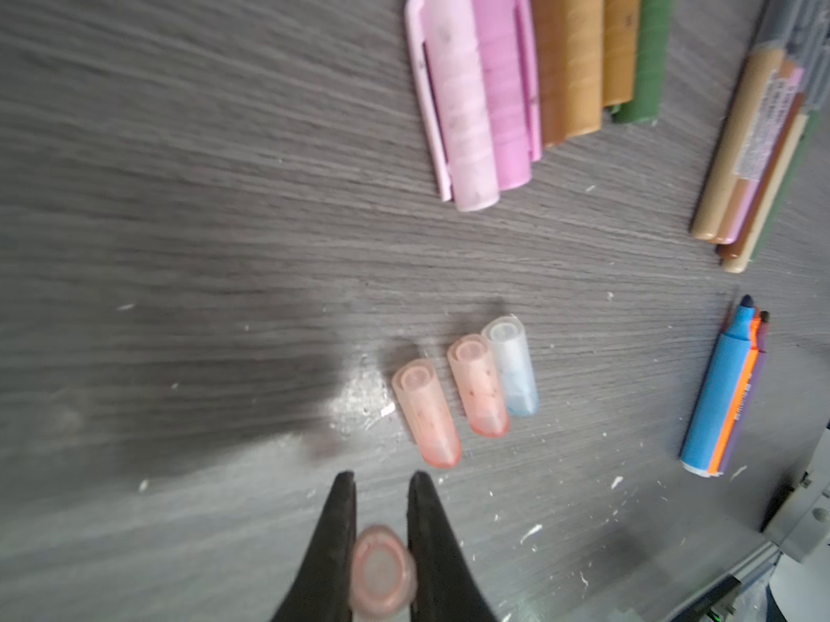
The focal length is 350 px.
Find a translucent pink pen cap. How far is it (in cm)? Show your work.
Position in the image: (377, 573)
Edge pixels: (350, 573), (416, 573)
Apparent size = 416 - 350 = 66 px
Real size ≈ 1.2 cm
Depth = focal length * real size / apparent size = 350 * 1.2 / 66 = 6.4 cm
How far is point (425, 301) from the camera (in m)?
0.118
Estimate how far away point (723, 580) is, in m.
0.422
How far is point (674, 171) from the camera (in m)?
0.163
